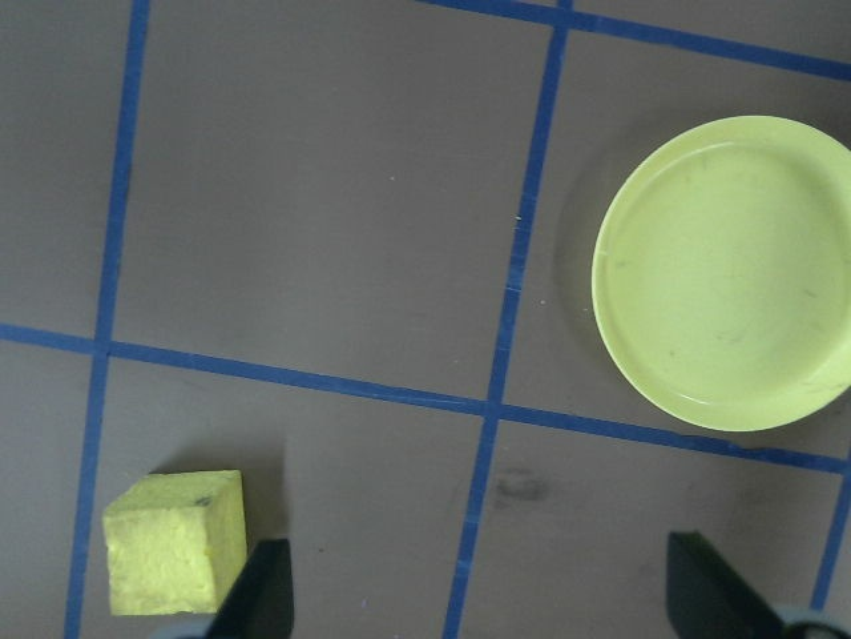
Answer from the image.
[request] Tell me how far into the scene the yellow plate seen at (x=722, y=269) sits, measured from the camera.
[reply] 0.372 m.
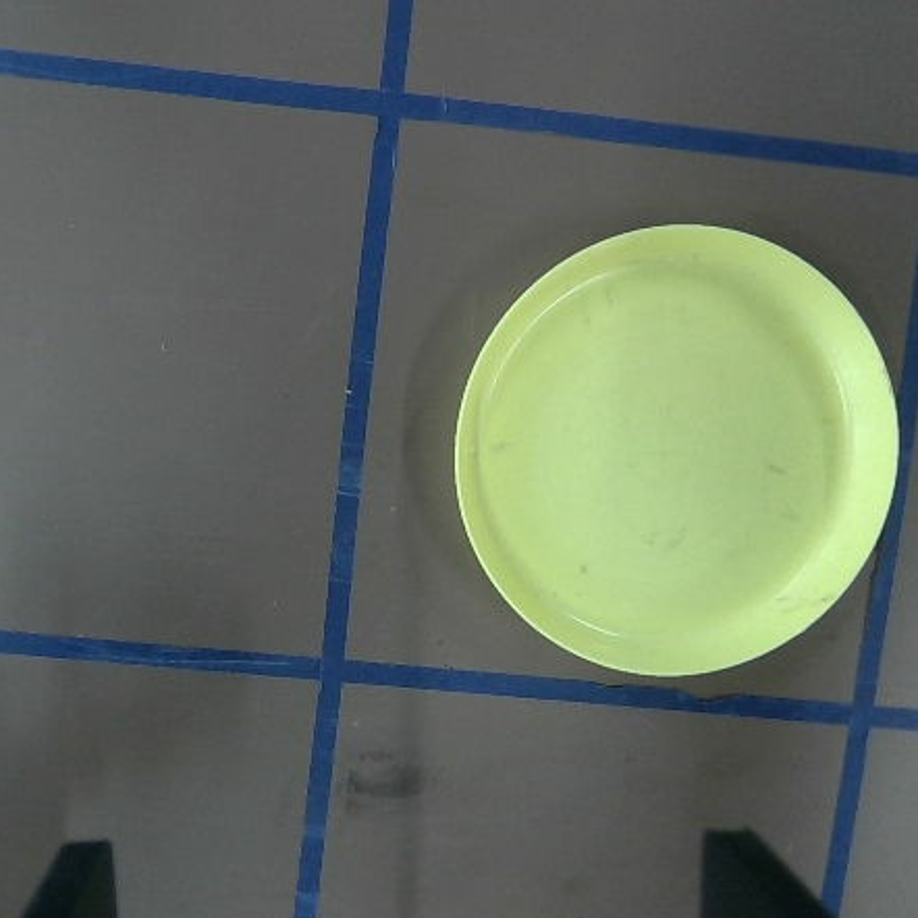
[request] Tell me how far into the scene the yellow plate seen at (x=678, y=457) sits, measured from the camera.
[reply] 0.405 m.
